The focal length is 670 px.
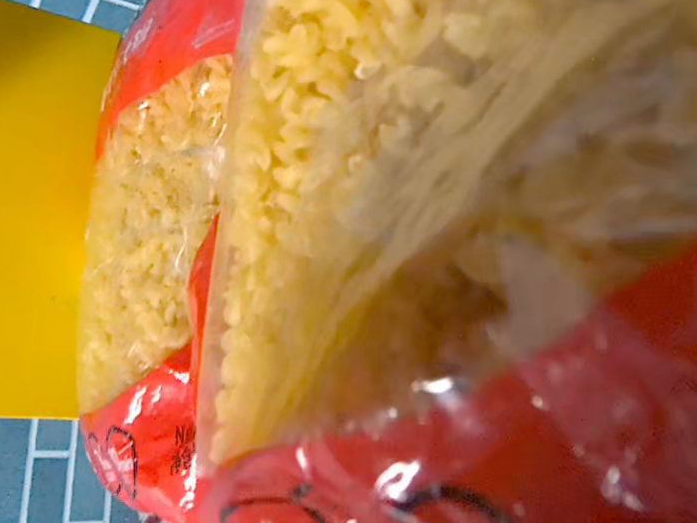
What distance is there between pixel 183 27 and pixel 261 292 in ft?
0.406

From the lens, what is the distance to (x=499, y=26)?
103 millimetres

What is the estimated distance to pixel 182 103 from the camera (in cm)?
22.8

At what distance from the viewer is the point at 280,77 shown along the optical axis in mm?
139

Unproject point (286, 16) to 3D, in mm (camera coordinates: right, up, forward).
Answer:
(-13, 49, 139)

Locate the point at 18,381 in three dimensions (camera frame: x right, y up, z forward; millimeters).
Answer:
(-157, -52, 318)

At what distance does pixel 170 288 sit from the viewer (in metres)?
0.229

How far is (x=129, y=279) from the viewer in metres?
0.255

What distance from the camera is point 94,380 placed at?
0.842 feet

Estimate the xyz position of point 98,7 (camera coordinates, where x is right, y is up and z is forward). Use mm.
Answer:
(-201, 191, 510)

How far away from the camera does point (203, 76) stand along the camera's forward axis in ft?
0.712

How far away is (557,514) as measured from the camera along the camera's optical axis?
84 mm

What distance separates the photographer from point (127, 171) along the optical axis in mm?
258
